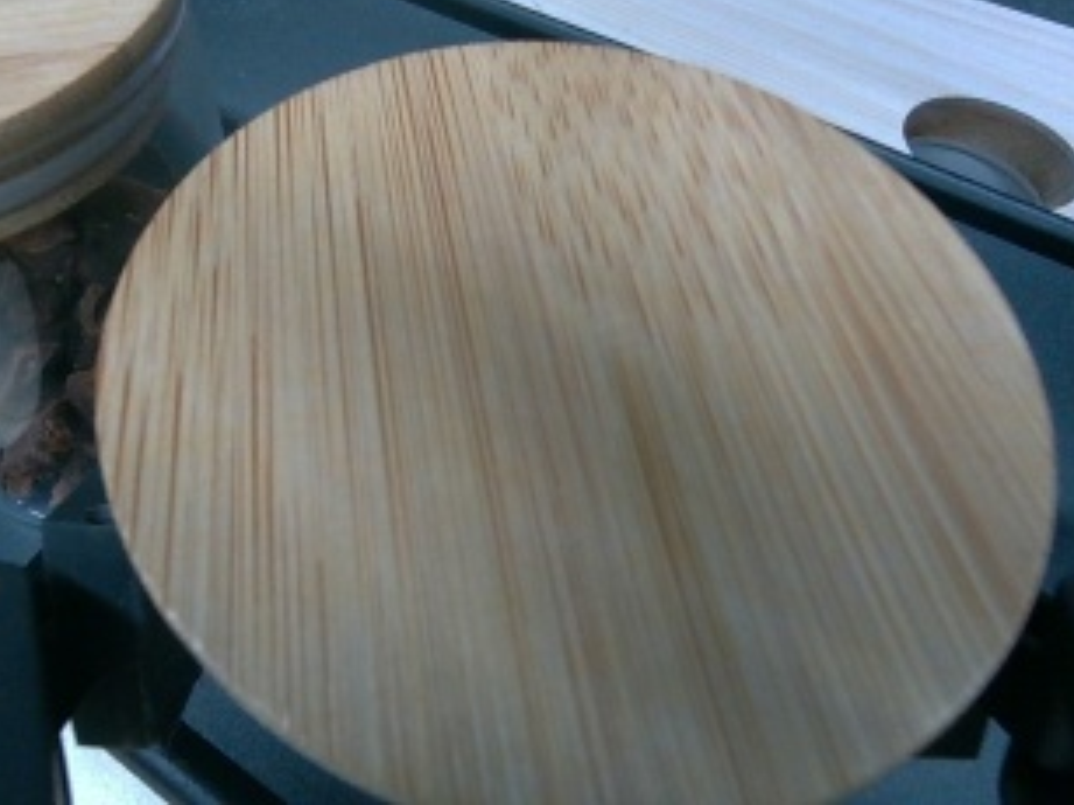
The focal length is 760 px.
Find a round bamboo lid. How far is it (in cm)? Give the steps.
Pixel: (582, 421)
Opposite edges: (96, 423), (1051, 423)
Apparent size = 1051 − 96 = 955 px
Real size ≈ 8.6 cm
Distance from the camera = focal length × real size ÷ apparent size = 760 × 8.6 ÷ 955 = 6.8 cm
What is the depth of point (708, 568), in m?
0.06
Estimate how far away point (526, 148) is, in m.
0.09
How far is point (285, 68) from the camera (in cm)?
21.1
